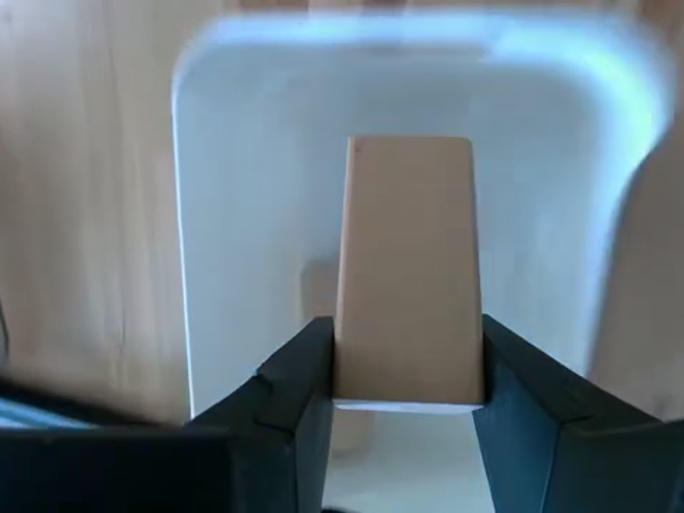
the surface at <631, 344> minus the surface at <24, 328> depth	-12.2 cm
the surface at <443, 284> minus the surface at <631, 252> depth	-9.6 cm
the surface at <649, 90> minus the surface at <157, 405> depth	-12.5 cm
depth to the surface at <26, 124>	27.4 cm
